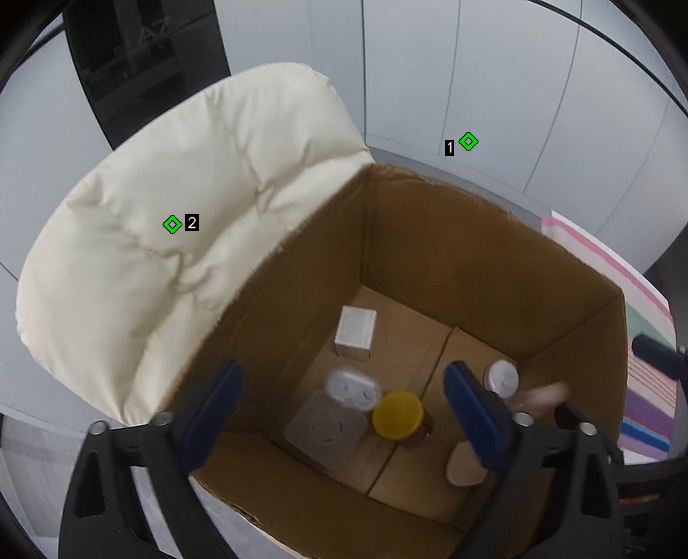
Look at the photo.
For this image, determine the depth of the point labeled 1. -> Looks like 38.4 in.
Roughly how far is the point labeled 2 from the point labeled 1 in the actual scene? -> 48.6 in
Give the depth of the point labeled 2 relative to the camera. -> The camera is 9.0 in from the point labeled 2.
